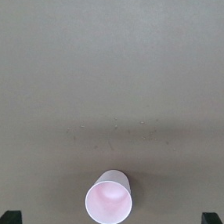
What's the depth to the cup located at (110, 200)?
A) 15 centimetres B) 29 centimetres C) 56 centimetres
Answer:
C
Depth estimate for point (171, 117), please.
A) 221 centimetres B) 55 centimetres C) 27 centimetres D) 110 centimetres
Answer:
B
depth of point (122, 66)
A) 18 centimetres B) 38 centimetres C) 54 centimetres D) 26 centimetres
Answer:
C
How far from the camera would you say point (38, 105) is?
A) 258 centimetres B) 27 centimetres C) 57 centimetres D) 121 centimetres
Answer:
C
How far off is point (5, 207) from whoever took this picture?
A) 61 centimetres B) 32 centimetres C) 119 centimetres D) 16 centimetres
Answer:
A
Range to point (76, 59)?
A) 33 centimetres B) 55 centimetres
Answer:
B
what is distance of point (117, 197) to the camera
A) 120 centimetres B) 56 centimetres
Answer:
B
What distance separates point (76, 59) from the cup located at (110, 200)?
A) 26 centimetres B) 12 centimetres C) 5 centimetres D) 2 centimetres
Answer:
A
